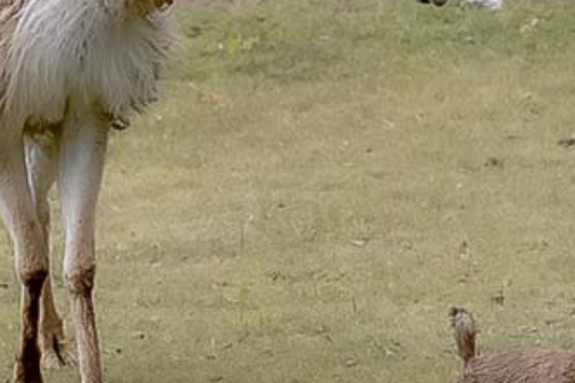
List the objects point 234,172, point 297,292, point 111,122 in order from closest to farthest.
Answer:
point 111,122
point 297,292
point 234,172

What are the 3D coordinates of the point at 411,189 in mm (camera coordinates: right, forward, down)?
(615, 11433, -9)

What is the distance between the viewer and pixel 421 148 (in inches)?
477

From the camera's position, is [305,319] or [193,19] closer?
[305,319]

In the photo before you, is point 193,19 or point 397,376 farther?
point 193,19

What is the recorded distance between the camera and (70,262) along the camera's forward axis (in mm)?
8225

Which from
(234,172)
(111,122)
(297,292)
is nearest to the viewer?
(111,122)

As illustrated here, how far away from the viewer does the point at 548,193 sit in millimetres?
11257

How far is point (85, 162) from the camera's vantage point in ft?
27.0

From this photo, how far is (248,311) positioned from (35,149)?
1396 mm

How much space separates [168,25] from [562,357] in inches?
72.5

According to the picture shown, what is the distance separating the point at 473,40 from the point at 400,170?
6.65 ft

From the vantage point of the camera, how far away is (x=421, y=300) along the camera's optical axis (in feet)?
31.9

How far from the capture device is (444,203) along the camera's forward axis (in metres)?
11.2

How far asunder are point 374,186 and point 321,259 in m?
1.20

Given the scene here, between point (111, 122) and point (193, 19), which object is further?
point (193, 19)

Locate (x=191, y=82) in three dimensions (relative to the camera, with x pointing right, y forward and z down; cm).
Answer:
(-55, 1330, -63)

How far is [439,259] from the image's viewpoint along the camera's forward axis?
33.8ft

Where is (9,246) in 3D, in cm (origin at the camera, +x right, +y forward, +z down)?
(-130, 1087, 26)

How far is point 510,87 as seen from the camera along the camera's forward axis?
12901mm

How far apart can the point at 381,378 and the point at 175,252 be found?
2409 mm

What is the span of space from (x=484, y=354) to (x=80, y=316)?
1442mm

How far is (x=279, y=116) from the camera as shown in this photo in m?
12.7
